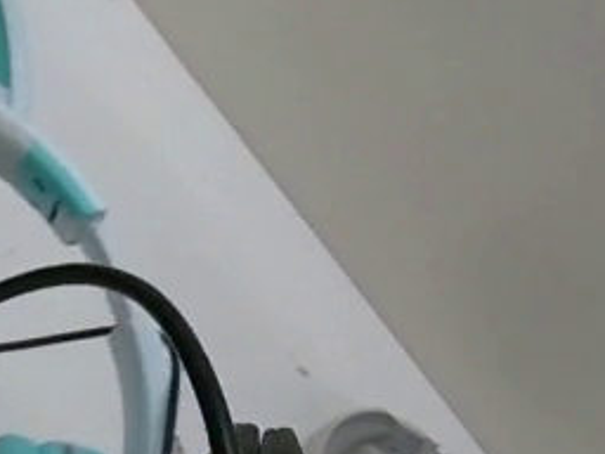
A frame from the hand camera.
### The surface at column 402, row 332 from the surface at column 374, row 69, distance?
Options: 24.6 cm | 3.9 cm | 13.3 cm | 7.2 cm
24.6 cm

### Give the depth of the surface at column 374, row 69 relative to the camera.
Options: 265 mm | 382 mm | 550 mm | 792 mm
792 mm

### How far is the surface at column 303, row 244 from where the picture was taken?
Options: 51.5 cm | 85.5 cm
85.5 cm

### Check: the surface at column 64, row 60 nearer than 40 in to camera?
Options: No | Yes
Yes

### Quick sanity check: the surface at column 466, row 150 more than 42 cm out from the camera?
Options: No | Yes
Yes

